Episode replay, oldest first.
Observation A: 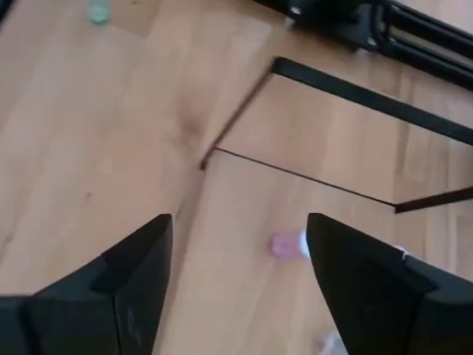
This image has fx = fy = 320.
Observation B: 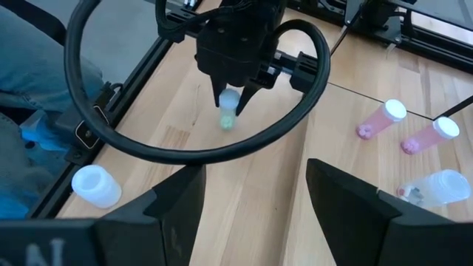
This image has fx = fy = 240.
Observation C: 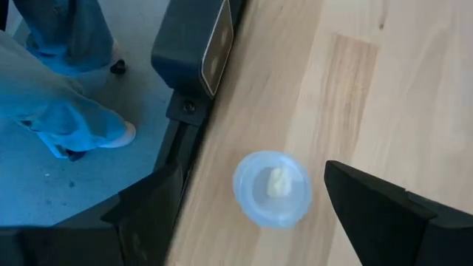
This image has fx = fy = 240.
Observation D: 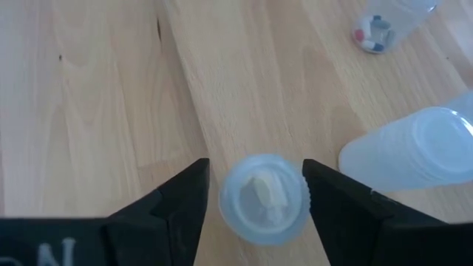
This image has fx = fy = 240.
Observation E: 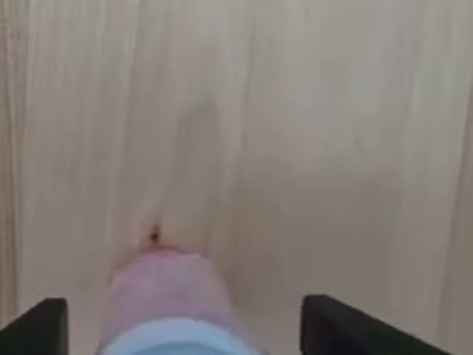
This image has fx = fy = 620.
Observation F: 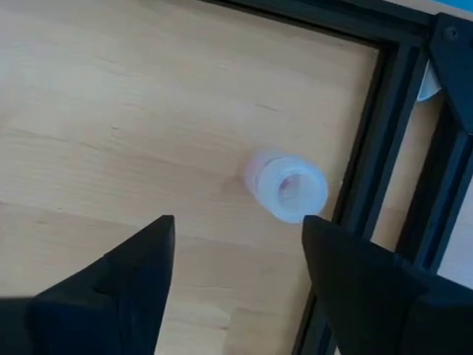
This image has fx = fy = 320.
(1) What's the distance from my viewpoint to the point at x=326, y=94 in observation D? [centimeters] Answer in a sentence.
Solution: It's about 16.6 cm away.
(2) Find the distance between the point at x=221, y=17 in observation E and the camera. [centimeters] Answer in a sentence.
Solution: Its depth is about 13.1 cm.
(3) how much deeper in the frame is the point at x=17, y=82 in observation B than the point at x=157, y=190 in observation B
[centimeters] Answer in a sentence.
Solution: The point at x=17, y=82 in observation B is 48.0 cm farther back.
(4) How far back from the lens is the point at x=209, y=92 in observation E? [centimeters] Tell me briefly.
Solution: Roughly 13.1 cm from the viewpoint.
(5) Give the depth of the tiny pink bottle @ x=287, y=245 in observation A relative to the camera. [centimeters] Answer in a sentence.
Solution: It's 29.5 cm away.
